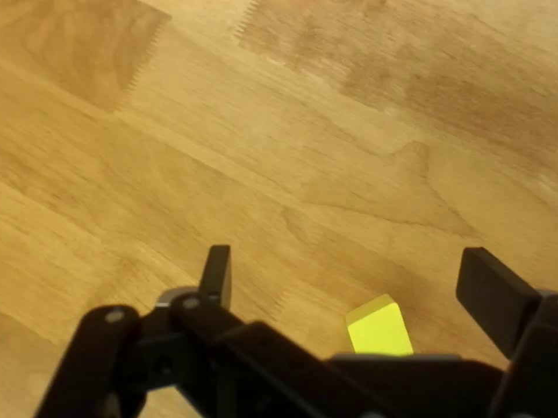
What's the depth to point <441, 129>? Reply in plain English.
The camera depth at point <441, 129> is 257 millimeters.

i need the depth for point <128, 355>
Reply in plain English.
The estimated depth of point <128, 355> from the camera is 95 millimeters.

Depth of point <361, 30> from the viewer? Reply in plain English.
In this image, the depth of point <361, 30> is roughly 266 millimeters.

